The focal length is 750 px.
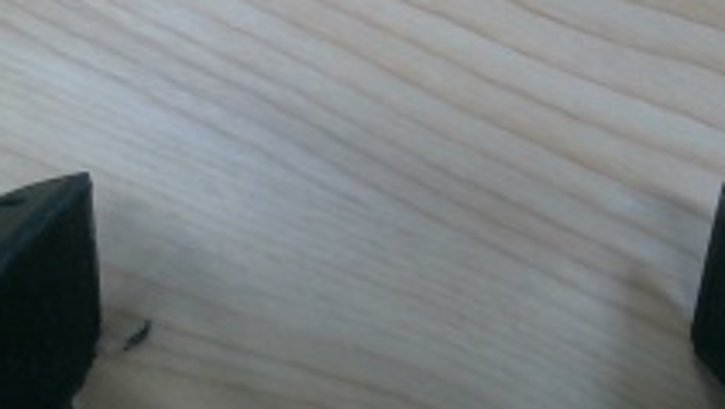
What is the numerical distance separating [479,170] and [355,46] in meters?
0.030

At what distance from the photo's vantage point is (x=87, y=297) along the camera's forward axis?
8.8cm

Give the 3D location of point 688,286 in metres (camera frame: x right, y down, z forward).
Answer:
(0.047, 0.012, 0.111)

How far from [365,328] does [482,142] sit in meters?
0.036

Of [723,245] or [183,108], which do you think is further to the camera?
[183,108]

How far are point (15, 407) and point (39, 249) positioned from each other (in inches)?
0.61

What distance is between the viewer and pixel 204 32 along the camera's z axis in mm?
126

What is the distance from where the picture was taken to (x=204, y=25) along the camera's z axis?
4.98 inches

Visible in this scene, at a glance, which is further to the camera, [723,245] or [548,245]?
[548,245]

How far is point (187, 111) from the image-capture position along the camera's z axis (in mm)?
119

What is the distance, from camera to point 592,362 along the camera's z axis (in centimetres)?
10.6

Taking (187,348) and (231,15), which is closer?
(187,348)

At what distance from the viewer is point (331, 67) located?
12.4 centimetres

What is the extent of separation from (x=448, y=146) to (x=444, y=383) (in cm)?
3.7

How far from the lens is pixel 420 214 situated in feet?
0.373

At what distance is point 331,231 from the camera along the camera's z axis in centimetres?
11.2

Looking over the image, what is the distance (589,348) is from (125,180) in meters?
0.073

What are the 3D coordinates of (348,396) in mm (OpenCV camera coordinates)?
(-2, 26, 102)

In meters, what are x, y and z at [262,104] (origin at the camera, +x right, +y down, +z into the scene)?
(-0.016, -0.016, 0.120)

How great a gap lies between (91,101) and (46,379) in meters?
0.056

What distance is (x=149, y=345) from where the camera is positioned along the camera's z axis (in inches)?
4.07
